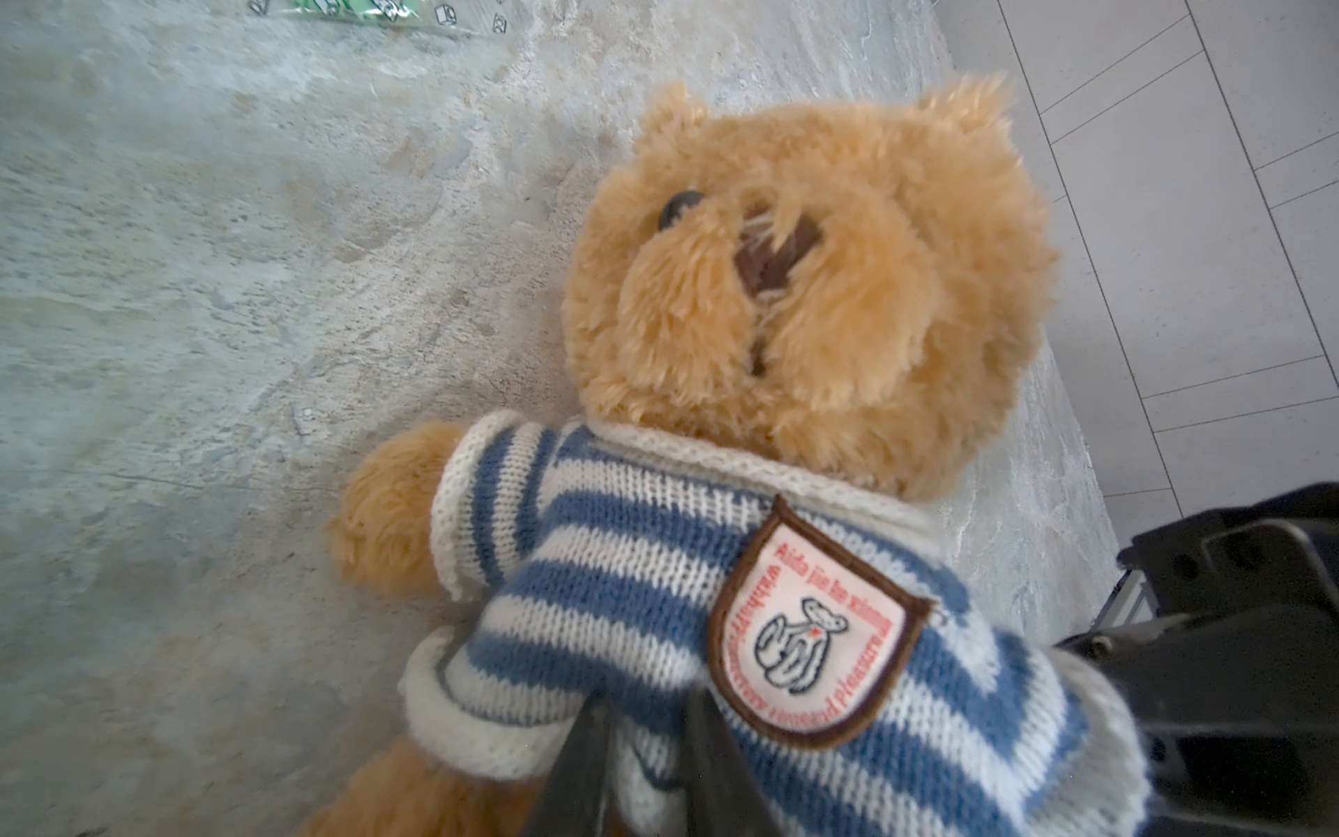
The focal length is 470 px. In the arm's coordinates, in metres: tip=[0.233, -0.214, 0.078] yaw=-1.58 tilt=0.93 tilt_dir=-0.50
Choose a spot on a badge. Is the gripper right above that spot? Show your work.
Badge: at (816, 629)
Going straight down, the gripper lands at: (642, 716)
Gap right in the picture ≈ 0.017 m
Gap up in the picture ≈ 0.016 m
Picture right, in the arm's axes = (cos(yaw), sin(yaw)) = (cos(-1.58), sin(-1.58)) = (-0.009, -1.000)
Picture up, in the arm's axes = (-sin(yaw), cos(yaw)) = (1.000, -0.009)
Move = gap right × picture right + gap up × picture up = 0.017 × (-0.009, -1.000) + 0.016 × (1.000, -0.009) = (0.016, -0.017) m
Goal = tip + move = (0.233, -0.214) + (0.016, -0.017) = (0.249, -0.231) m
Length of the move = √(0.016² + (-0.017)²) = 0.023 m
Lined up (within 0.02 m)? 0.023 ≥ 0.02, so no
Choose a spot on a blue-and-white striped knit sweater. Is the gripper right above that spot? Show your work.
Blue-and-white striped knit sweater: at (602, 521)
Going straight down, the gripper lands at: (642, 716)
Gap right in the picture ≈ -0.012 m
Gap up in the picture ≈ 0.035 m
Picture right, in the arm's axes = (cos(yaw), sin(yaw)) = (cos(-1.58), sin(-1.58)) = (-0.009, -1.000)
Picture up, in the arm's axes = (-sin(yaw), cos(yaw)) = (1.000, -0.009)
Move = gap right × picture right + gap up × picture up = -0.012 × (-0.009, -1.000) + 0.035 × (1.000, -0.009) = (0.035, 0.012) m
Goal = tip + move = (0.233, -0.214) + (0.035, 0.012) = (0.268, -0.202) m
Length of the move = √(0.035² + 0.012²) = 0.037 m
Lined up (within 0.02 m)? 0.037 ≥ 0.02, so no
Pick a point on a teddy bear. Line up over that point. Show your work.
Teddy bear: at (811, 277)
Going straight down, the gripper lands at: (642, 716)
Gap right in the picture ≈ 0.008 m
Gap up in the picture ≈ 0.073 m
Picture right, in the arm's axes = (cos(yaw), sin(yaw)) = (cos(-1.58), sin(-1.58)) = (-0.009, -1.000)
Picture up, in the arm's axes = (-sin(yaw), cos(yaw)) = (1.000, -0.009)
Move = gap right × picture right + gap up × picture up = 0.008 × (-0.009, -1.000) + 0.073 × (1.000, -0.009) = (0.073, -0.009) m
Goal = tip + move = (0.233, -0.214) + (0.073, -0.009) = (0.306, -0.223) m
Length of the move = √(0.073² + (-0.009)²) = 0.074 m
Lined up before moving (within 0.02 m)? 0.074 ≥ 0.02, so no
